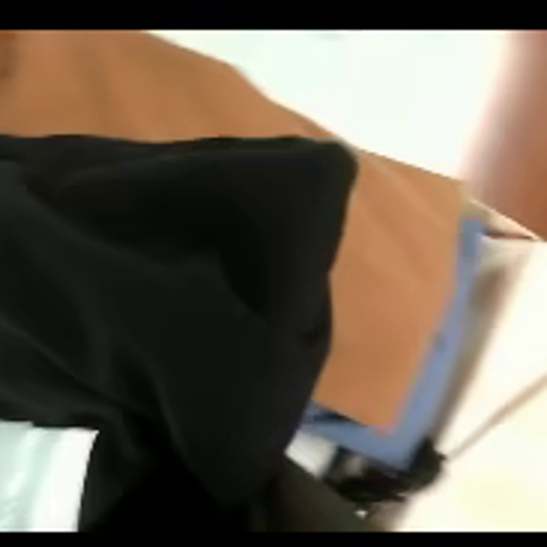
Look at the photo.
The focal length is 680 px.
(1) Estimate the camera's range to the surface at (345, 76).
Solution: Roughly 18.6 in.
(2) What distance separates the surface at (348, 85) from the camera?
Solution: Roughly 18.7 in.
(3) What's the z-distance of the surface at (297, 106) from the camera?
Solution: Roughly 18.4 in.
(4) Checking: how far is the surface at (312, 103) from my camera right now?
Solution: Roughly 18.5 in.
